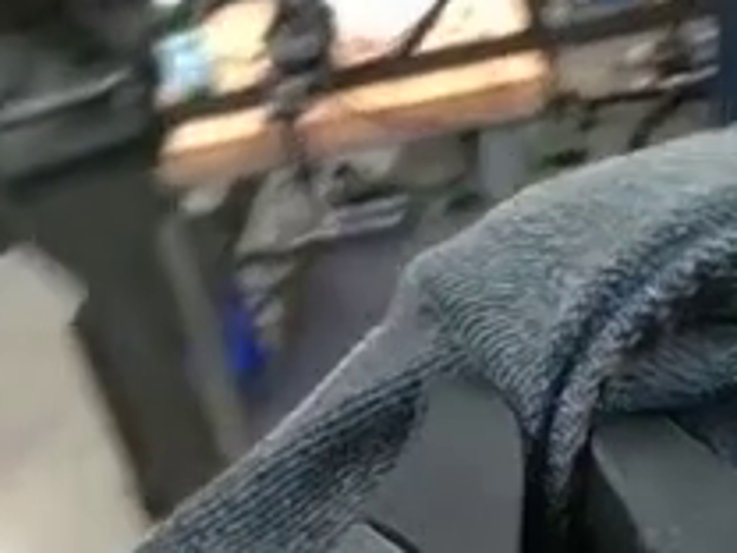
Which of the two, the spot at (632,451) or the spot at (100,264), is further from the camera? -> spot at (100,264)
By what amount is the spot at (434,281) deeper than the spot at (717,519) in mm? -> 37
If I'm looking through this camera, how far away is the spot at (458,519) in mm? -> 74
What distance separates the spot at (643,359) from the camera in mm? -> 92
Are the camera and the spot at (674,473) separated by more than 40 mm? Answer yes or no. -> Yes.
